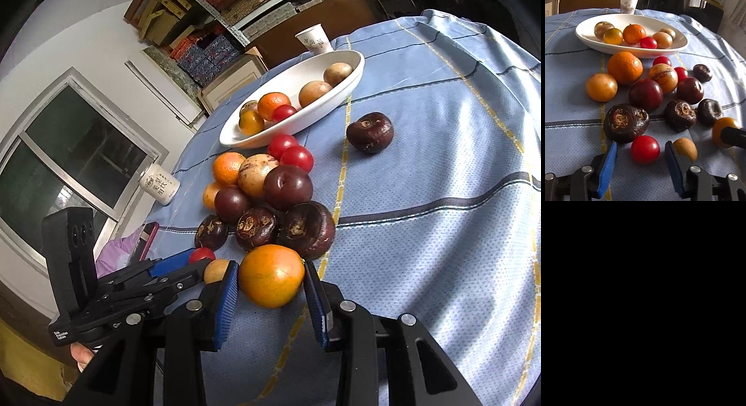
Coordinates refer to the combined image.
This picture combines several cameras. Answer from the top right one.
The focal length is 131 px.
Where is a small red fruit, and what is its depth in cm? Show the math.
Pixel: (645, 149)
Endpoints: (630, 150), (660, 148)
Span in pixels = sqrt((660 - 630)**2 + (150 - 148)**2) = 30 px
True span ~ 2.7 cm
Distance = focal length * true span / span in pixels = 131 * 2.7 / 30 = 11.8 cm
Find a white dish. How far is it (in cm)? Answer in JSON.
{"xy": [600, 46], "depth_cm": 17.6}
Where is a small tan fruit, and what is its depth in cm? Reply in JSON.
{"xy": [686, 149], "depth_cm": 11.3}
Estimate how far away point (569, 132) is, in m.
0.127
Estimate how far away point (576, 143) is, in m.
0.122
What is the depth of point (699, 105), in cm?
16.5
